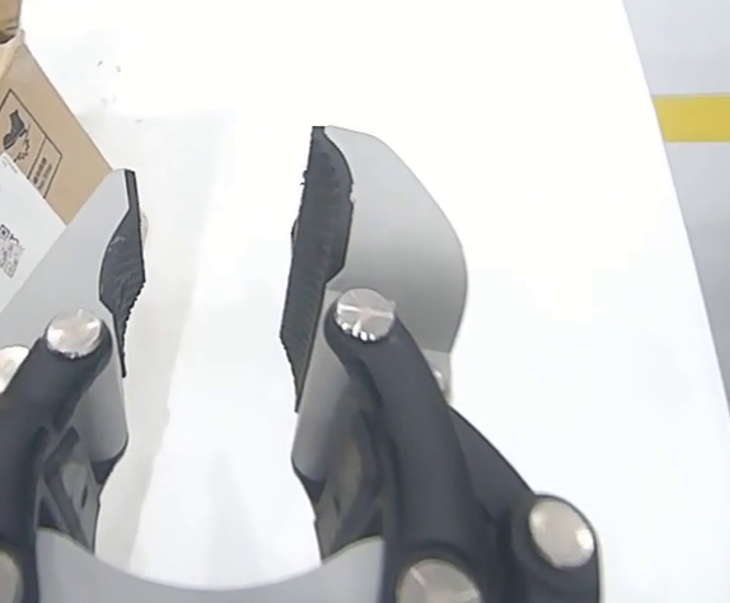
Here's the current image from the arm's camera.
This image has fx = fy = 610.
Depth to the spot at (391, 537), please. I need it in mm.

Approx. 70mm.

Depth to the spot at (562, 321), please. I need it in mm.

Approx. 321mm.

Depth to the spot at (697, 504), please. I need it in mm.

Approx. 287mm.

Depth to the spot at (163, 192), please. I need it in mm.

Approx. 372mm.

